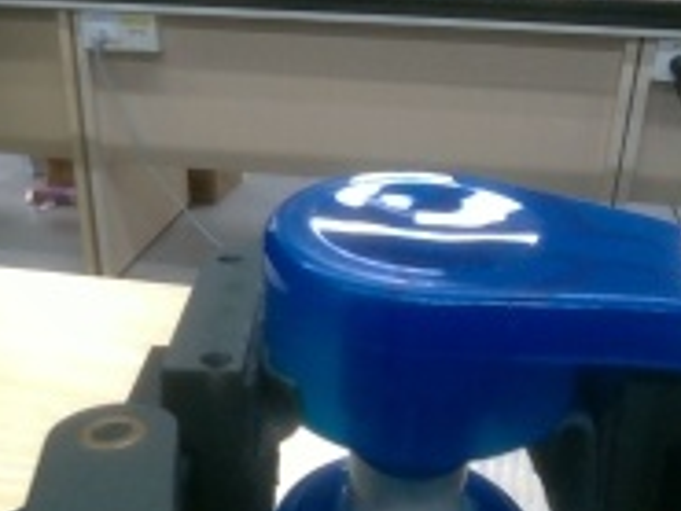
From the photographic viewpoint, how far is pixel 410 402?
0.079 m

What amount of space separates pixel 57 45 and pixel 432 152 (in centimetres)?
84.8

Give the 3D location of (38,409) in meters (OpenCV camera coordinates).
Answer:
(-0.186, 0.095, 0.490)

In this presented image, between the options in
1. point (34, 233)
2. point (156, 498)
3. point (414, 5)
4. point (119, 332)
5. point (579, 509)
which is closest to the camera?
point (156, 498)

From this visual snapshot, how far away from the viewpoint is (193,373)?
0.251 feet

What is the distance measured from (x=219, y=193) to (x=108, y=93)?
691 mm

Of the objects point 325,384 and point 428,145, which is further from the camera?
point 428,145

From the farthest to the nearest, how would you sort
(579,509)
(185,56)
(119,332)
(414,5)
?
(185,56)
(414,5)
(119,332)
(579,509)

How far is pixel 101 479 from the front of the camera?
0.214 feet

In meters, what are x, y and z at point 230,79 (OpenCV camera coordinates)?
(-0.240, -0.384, 1.730)

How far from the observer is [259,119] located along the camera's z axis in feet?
5.802

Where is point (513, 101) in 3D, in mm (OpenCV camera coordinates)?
(359, -322, 1668)

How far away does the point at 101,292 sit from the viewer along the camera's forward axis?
0.631 meters

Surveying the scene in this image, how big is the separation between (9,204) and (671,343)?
258.1 centimetres

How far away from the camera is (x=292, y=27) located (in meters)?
1.663

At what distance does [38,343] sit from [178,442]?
1.729ft

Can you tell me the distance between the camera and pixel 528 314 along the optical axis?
76 mm

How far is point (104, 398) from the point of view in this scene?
0.503m

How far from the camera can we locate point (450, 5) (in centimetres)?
115.3

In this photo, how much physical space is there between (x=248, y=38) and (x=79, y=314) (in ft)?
3.926

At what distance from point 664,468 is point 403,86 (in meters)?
1.658

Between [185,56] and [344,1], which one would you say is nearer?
[344,1]
